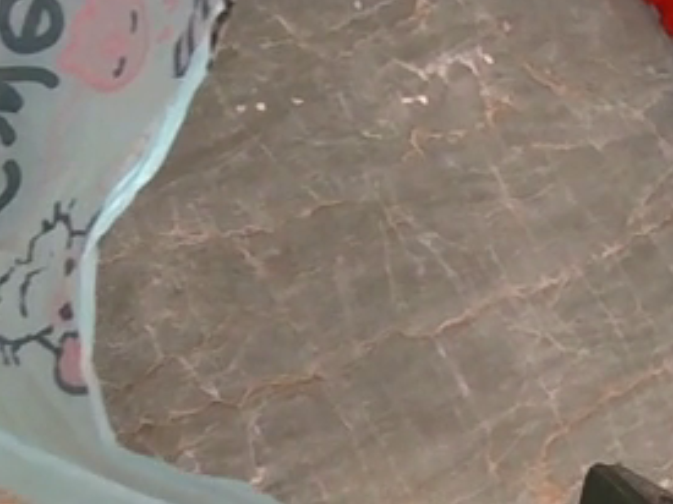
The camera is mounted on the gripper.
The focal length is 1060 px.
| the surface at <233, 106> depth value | 38.4 centimetres |
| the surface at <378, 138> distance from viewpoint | 39.4 centimetres |
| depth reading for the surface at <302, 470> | 35.9 centimetres |
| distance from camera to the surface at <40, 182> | 35.4 centimetres |
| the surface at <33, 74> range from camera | 36.9 centimetres |
